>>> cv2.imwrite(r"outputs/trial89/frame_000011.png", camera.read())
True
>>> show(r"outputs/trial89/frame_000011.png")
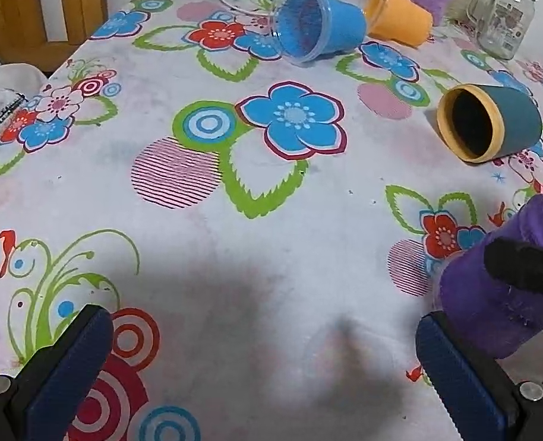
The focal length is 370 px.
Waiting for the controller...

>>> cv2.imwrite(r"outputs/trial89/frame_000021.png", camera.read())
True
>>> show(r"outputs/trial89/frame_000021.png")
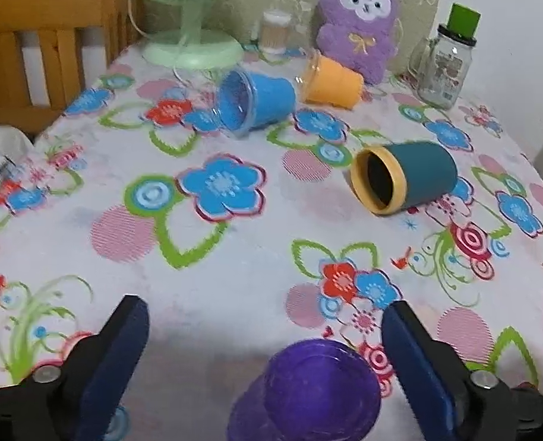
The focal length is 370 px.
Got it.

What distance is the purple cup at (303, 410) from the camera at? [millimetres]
131 mm

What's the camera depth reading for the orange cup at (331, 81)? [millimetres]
452 mm

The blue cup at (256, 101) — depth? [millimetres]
364 mm

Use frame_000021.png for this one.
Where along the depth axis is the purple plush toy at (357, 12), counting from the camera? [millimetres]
519 mm

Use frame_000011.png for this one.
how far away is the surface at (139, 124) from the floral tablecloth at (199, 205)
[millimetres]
86 mm

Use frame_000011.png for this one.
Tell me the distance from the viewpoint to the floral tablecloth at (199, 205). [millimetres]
209 mm

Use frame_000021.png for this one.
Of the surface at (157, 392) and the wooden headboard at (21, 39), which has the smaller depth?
the surface at (157, 392)

